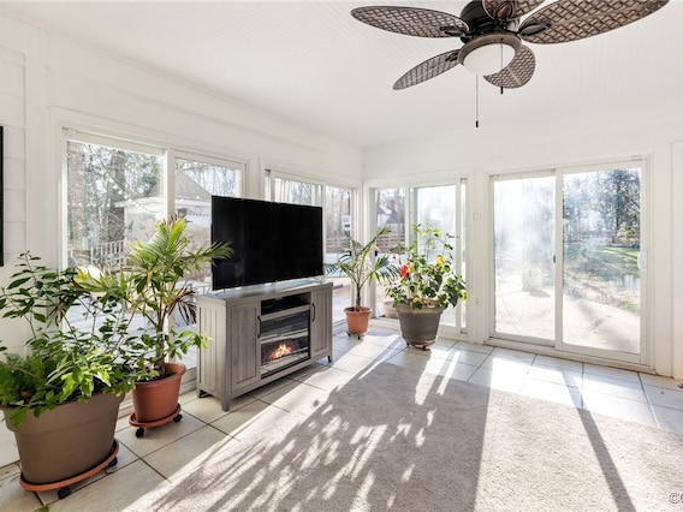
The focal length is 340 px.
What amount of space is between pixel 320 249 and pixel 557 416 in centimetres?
250

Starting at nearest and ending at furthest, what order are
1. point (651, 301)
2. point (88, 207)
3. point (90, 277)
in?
point (90, 277) < point (88, 207) < point (651, 301)

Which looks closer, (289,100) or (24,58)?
(24,58)

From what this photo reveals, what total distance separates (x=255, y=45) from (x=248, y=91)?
2.54ft

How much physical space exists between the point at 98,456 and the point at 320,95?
9.95 ft

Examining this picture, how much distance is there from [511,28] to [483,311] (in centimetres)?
314

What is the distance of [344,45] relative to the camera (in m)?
2.27

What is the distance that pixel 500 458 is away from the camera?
6.34 ft

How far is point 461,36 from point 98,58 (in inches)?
95.5

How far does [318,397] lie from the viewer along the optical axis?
2763mm

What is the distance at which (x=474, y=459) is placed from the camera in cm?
193

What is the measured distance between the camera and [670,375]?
295cm

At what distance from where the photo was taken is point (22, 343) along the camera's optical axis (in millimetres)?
2150

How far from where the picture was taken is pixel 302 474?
1.87m

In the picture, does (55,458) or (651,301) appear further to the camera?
(651,301)

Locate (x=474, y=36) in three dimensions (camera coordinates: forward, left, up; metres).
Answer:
(1.60, -0.65, 1.06)

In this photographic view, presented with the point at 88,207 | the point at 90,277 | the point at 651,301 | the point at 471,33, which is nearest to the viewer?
the point at 471,33

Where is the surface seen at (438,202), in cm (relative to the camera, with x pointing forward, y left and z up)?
(439, -128, 70)

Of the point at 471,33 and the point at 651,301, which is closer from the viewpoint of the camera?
the point at 471,33

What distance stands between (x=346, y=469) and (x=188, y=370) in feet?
5.63

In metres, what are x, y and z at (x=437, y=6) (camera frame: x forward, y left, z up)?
(1.91, -0.55, 1.43)

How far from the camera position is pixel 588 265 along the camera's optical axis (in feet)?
11.3

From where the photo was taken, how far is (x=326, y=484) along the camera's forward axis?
1.78 meters
